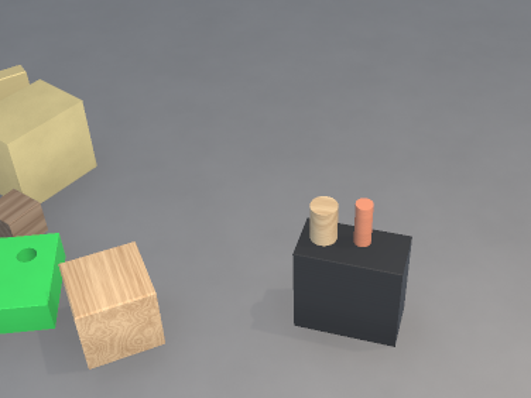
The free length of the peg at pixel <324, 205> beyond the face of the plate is 28 millimeters.
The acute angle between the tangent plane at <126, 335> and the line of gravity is 0 degrees.
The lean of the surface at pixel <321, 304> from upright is 0 degrees.
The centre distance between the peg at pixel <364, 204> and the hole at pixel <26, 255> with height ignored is 250 millimeters.
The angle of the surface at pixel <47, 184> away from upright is 0 degrees.
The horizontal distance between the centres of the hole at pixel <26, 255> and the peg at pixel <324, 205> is 223 millimeters.
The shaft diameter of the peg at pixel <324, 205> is 19 millimeters.
